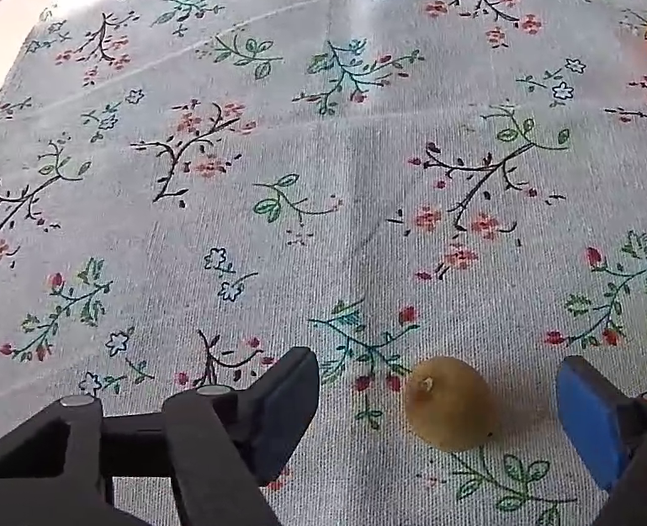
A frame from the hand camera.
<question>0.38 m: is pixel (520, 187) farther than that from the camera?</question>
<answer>No</answer>
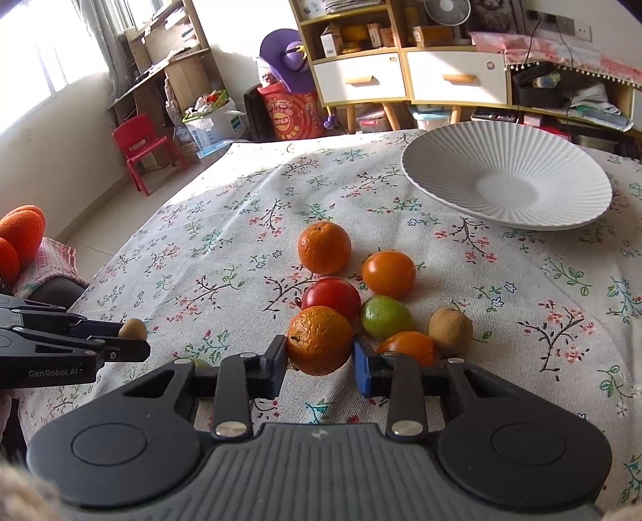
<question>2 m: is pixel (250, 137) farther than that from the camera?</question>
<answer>No</answer>
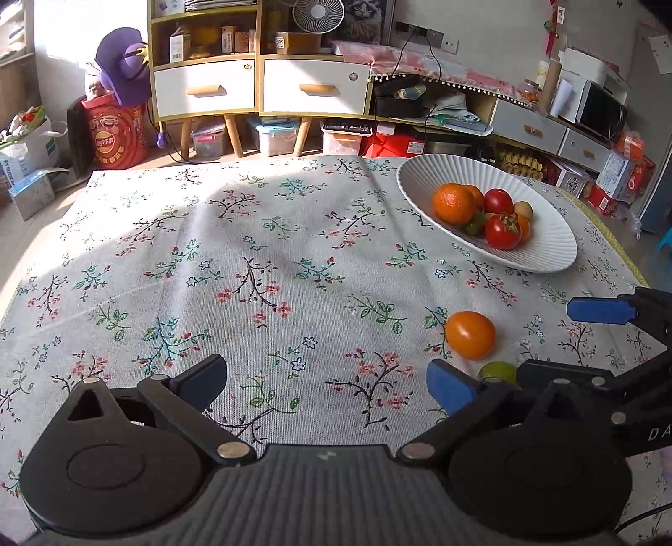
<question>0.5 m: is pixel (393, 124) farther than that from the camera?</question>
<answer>Yes</answer>
